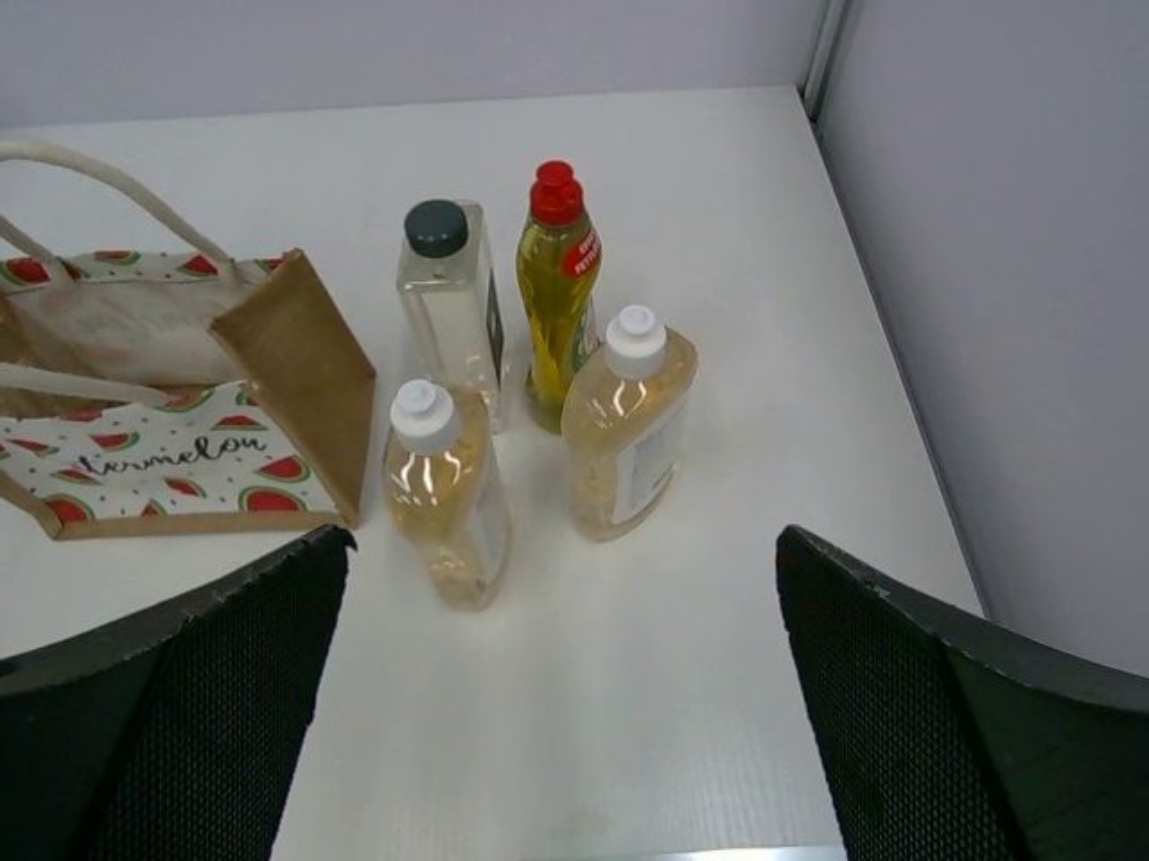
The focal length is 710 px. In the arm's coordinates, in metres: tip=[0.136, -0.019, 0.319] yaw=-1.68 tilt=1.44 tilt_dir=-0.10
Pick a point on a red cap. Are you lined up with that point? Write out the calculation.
Red cap: pixel (557, 192)
Where the gripper would land if lowered vertically: (579, 757)
Offset right in the picture ≈ -0.008 m
Offset up in the picture ≈ 0.250 m
Picture right, in the arm's axes = (cos(yaw), sin(yaw)) = (cos(-1.68), sin(-1.68)) = (-0.109, -0.994)
Picture up, in the arm's axes = (-sin(yaw), cos(yaw)) = (0.994, -0.109)
Move = offset right × picture right + offset up × picture up = -0.008 × (-0.109, -0.994) + 0.250 × (0.994, -0.109) = (0.249, -0.019) m
Goal = tip + move = (0.136, -0.019) + (0.249, -0.019) = (0.385, -0.038) m
Distance to move = √(0.249² + (-0.019)²) = 0.250 m
Lined up (within 0.02 m)? 0.250 ≥ 0.02, so no
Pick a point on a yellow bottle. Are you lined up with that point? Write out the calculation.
Yellow bottle: pixel (629, 395)
Where the gripper would land if lowered vertically: (579, 757)
Offset right in the picture ≈ 0.028 m
Offset up in the picture ≈ 0.151 m
Picture right, in the arm's axes = (cos(yaw), sin(yaw)) = (cos(-1.68), sin(-1.68)) = (-0.109, -0.994)
Picture up, in the arm's axes = (-sin(yaw), cos(yaw)) = (0.994, -0.109)
Move = offset right × picture right + offset up × picture up = 0.028 × (-0.109, -0.994) + 0.151 × (0.994, -0.109) = (0.147, -0.044) m
Goal = tip + move = (0.136, -0.019) + (0.147, -0.044) = (0.283, -0.063) m
Distance to move = √(0.147² + (-0.044)²) = 0.153 m
Lined up (within 0.02 m)? 0.153 ≥ 0.02, so no
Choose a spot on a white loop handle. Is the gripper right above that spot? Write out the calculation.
White loop handle: pixel (114, 178)
Where the gripper would land if lowered vertically: (579, 757)
Offset right in the picture ≈ -0.224 m
Offset up in the picture ≈ 0.226 m
Picture right, in the arm's axes = (cos(yaw), sin(yaw)) = (cos(-1.68), sin(-1.68)) = (-0.109, -0.994)
Picture up, in the arm's axes = (-sin(yaw), cos(yaw)) = (0.994, -0.109)
Move = offset right × picture right + offset up × picture up = -0.224 × (-0.109, -0.994) + 0.226 × (0.994, -0.109) = (0.249, 0.198) m
Goal = tip + move = (0.136, -0.019) + (0.249, 0.198) = (0.385, 0.179) m
Distance to move = √(0.249² + 0.198²) = 0.318 m
Lined up (within 0.02 m)? 0.318 ≥ 0.02, so no
